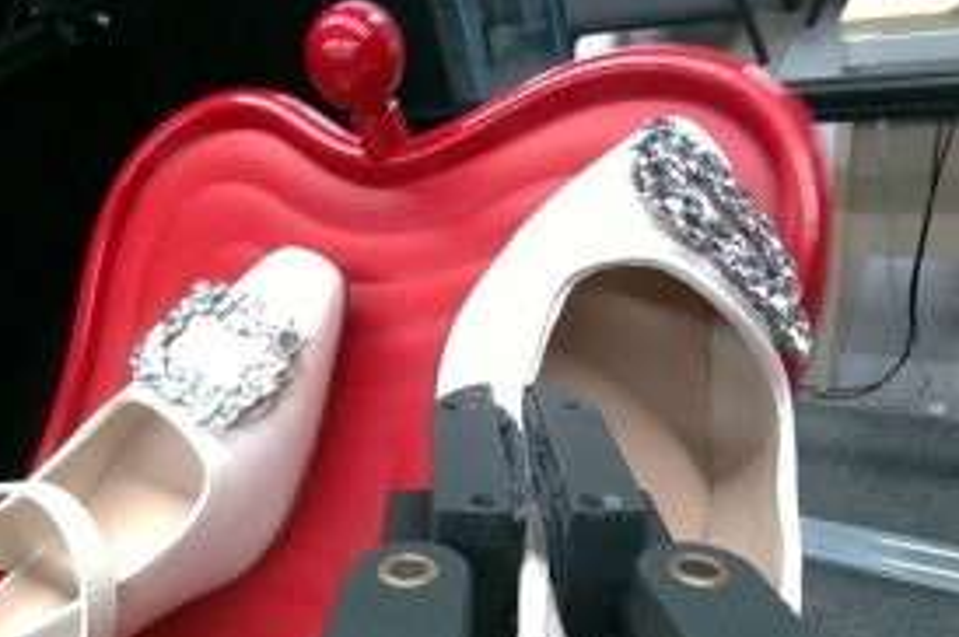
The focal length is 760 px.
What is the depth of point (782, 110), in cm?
20.8
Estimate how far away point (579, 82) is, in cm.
23.9
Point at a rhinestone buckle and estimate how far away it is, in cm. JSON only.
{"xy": [222, 390], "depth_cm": 22.1}
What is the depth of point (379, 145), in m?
0.261
